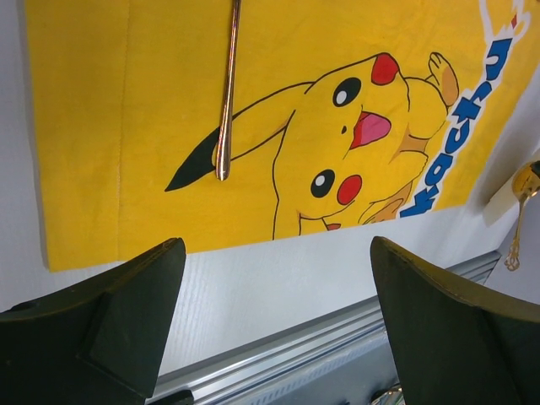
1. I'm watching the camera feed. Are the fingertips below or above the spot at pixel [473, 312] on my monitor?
Above.
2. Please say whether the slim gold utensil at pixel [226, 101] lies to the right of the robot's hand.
No.
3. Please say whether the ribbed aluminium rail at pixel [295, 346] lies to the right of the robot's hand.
Yes.
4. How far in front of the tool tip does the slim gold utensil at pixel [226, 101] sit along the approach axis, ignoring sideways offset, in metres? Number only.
0.112
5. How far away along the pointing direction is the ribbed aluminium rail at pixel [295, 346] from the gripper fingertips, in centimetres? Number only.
6.0
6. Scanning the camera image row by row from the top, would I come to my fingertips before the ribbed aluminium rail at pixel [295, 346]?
Yes.
